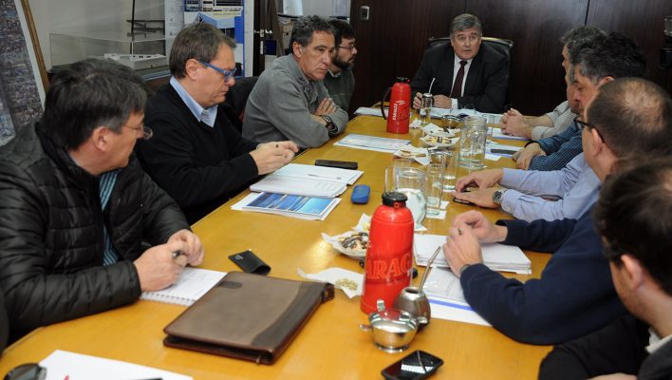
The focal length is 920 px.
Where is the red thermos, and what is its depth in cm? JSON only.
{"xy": [388, 253], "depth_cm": 227.4}
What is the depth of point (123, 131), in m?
2.512
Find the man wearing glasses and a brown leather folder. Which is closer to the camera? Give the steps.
Man wearing glasses: pixel (202, 127), depth ≈ 343.6 cm
Brown leather folder: pixel (247, 317), depth ≈ 221.8 cm
Depths: 221.8 < 343.6
Closer to the camera: brown leather folder
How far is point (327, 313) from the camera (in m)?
2.345
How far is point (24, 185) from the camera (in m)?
2.381
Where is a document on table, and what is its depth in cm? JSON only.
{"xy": [489, 252], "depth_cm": 268.5}
